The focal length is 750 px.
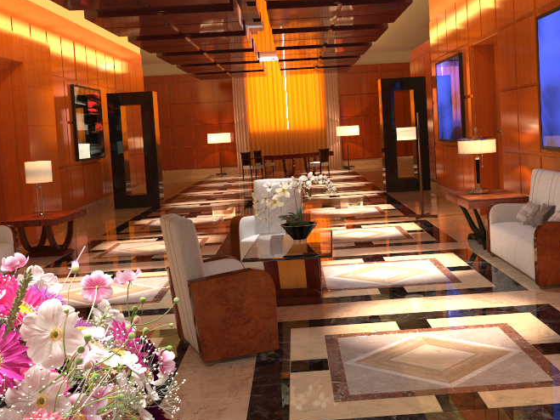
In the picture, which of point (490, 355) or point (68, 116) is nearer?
point (490, 355)

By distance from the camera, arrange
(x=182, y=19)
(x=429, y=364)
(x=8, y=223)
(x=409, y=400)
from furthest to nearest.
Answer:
1. (x=182, y=19)
2. (x=8, y=223)
3. (x=429, y=364)
4. (x=409, y=400)

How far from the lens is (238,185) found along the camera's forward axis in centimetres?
2141

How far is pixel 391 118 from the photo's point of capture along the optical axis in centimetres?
1625

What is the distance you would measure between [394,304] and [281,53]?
12123 mm

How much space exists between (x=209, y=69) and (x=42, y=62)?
8761 mm

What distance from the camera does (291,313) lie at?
6254mm

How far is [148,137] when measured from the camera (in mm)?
16386

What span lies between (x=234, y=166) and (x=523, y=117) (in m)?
19.7

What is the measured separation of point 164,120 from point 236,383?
23994 mm

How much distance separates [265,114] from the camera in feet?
90.8

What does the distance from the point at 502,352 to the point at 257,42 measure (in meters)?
18.8

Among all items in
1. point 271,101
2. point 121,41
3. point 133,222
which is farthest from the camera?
point 271,101

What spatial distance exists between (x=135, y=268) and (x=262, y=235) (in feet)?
7.24

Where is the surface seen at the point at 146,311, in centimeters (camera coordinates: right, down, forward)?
(-115, 88, 669)

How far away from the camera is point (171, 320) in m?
6.32

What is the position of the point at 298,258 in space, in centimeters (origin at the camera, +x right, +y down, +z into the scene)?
(15, 38, 599)

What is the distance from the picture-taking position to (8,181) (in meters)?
11.6

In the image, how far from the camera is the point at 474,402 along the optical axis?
13.2 ft

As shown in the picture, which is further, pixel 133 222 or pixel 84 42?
pixel 84 42

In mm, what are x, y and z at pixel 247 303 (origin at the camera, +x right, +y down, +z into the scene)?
(-209, 614, 5009)

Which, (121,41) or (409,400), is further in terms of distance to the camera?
(121,41)

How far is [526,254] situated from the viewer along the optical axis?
668cm
